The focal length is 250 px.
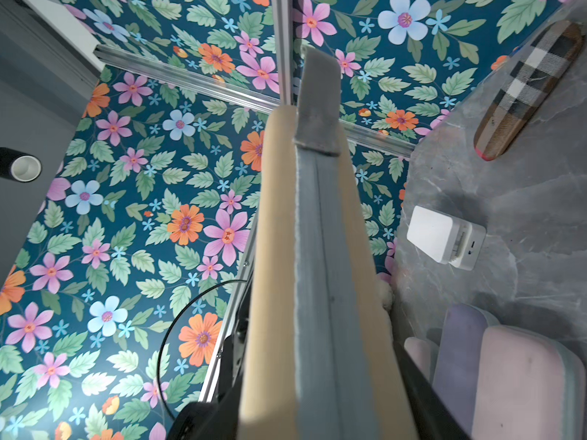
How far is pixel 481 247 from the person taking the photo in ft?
1.063

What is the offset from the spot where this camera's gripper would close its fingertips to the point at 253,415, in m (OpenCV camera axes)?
(-0.022, -0.007, -0.037)

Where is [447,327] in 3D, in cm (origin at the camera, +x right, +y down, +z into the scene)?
(20.6, 13.5, 30.8)

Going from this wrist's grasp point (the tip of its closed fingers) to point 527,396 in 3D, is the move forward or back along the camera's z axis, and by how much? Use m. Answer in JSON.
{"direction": "forward", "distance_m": 0.093}

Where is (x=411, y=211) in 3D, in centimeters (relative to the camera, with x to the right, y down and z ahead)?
(30.5, -2.1, 60.0)

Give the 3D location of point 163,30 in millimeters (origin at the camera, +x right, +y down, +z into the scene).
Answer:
(-298, -415, 611)

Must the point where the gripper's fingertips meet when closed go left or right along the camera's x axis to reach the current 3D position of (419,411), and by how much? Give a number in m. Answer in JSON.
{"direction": "right", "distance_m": 0.020}

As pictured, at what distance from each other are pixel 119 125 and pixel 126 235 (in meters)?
0.296

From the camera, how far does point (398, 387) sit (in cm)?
5.9

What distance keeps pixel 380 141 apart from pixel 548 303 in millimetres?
577

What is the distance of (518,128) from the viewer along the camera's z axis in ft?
0.922

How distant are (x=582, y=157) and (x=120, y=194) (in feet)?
3.031

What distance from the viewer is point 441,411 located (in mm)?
62

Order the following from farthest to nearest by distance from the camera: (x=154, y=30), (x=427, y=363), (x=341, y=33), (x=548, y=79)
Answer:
(x=154, y=30) → (x=341, y=33) → (x=427, y=363) → (x=548, y=79)

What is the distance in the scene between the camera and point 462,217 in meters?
0.385

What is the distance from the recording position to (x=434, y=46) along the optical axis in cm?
40.3

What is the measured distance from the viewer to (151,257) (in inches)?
28.10

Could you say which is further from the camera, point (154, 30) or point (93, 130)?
point (93, 130)

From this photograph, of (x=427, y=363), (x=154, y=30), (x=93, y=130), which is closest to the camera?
(x=427, y=363)

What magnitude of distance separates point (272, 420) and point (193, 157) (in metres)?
0.773

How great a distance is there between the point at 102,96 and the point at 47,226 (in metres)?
0.362

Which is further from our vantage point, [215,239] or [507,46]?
[215,239]

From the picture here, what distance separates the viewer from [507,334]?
0.711 feet

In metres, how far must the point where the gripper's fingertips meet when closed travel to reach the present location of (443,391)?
0.302

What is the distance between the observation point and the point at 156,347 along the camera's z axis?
0.677 m

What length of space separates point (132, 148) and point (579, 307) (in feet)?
3.092

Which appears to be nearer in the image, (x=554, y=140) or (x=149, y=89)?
(x=554, y=140)
